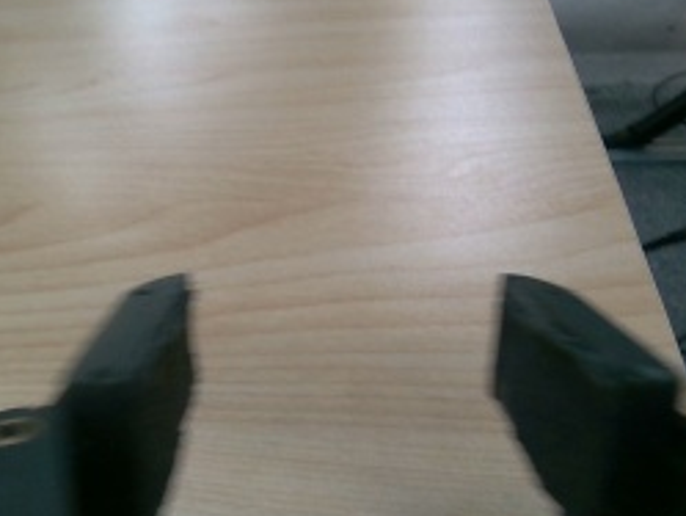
the surface at column 169, row 509 vs the surface at column 389, row 271 closest: the surface at column 169, row 509
farther from lens, the surface at column 370, row 81 or the surface at column 263, row 266: the surface at column 370, row 81
nearer the camera, the surface at column 70, row 97 or the surface at column 624, row 418: the surface at column 624, row 418
the surface at column 274, row 241 distance from lens: 189 millimetres
